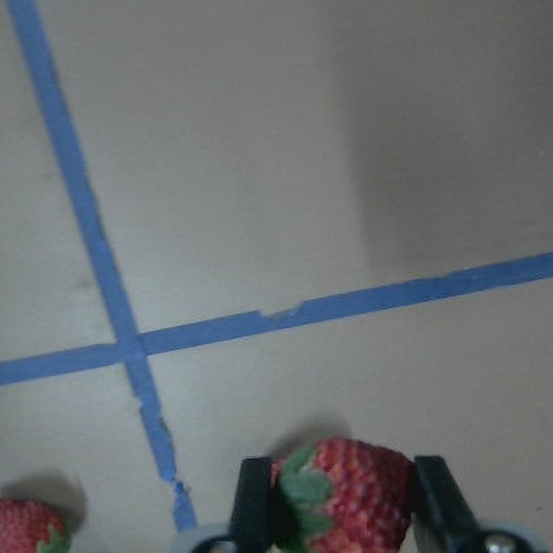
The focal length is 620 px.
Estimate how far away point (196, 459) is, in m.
0.258
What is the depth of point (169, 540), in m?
0.270
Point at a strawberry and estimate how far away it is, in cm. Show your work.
Location: (339, 489)
Endpoints: (275, 509), (410, 509)
Size in the image = 410 − 275 = 135 px
Real size ≈ 3.0 cm
Depth = focal length × real size / size in the image = 620 × 3.0 / 135 = 13.8 cm
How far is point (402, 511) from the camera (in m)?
0.136
